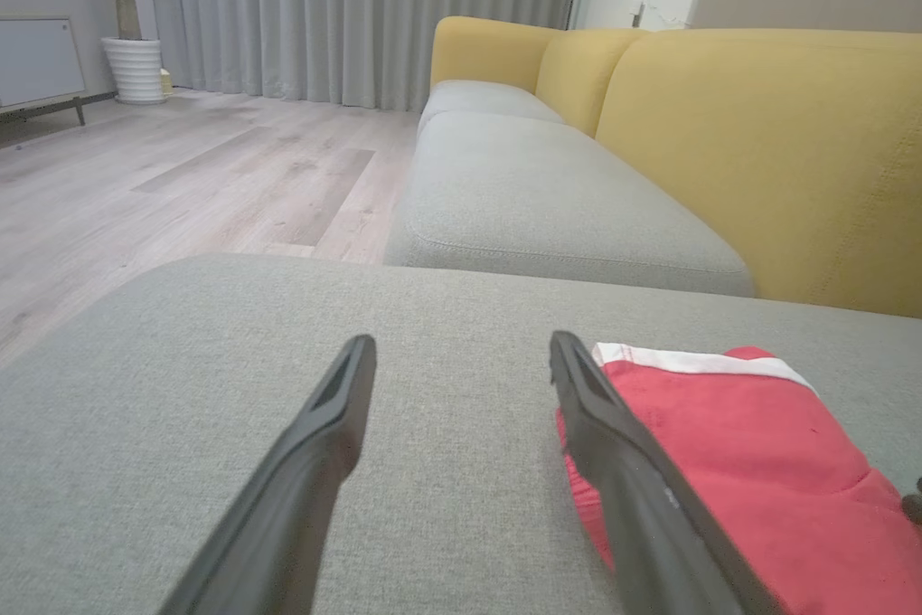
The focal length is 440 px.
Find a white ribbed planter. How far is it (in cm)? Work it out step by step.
Location: (131, 55)
Opposite edges: (112, 72), (160, 67)
Span in the image = √((160 - 112)² + (72 - 67)²) = 48 px
Real span ≈ 28.2 cm
Distance = focal length × real span / span in the image = 440 × 28.2 / 48 = 258.5 cm
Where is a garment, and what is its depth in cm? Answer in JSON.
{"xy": [794, 494], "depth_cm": 18.2}
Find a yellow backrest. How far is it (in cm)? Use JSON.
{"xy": [839, 141], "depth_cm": 58.4}
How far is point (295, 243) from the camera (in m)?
1.30
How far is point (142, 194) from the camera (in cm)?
148.5
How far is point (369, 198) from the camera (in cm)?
169.3
